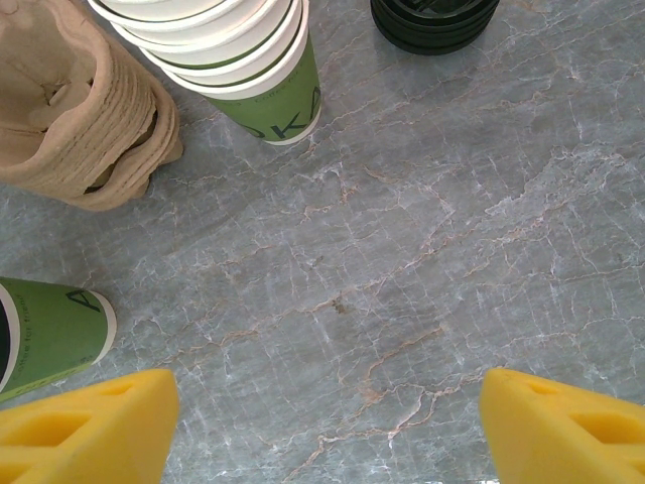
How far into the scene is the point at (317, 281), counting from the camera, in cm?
28.8 centimeters
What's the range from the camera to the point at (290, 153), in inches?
12.0 inches
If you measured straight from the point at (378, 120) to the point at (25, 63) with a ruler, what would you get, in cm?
23.6 centimeters
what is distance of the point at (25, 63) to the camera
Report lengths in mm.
248 millimeters
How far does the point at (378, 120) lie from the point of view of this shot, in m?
0.297 meters
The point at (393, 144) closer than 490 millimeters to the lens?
yes
